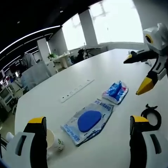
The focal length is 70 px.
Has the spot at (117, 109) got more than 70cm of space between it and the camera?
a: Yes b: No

b

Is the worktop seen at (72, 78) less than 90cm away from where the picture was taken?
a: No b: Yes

b

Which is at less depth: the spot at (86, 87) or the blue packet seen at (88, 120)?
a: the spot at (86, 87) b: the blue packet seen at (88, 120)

b

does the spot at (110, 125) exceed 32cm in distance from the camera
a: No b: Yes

a

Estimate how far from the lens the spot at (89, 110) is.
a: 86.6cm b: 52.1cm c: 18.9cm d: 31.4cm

d

